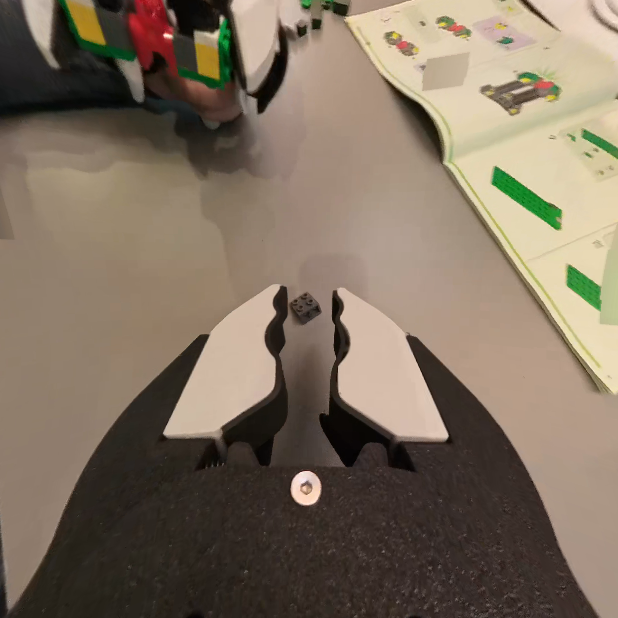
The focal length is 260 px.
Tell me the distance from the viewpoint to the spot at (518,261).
I'd estimate 0.191 m.

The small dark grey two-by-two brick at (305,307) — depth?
The depth is 0.177 m.

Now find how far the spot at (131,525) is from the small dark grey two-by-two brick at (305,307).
0.141 m or so.

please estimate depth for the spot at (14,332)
I'd estimate 0.178 m.

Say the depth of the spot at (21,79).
The spot at (21,79) sits about 0.202 m away.

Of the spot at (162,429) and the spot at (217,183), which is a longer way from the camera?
the spot at (217,183)

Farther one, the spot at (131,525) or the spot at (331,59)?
The farther one is the spot at (331,59).

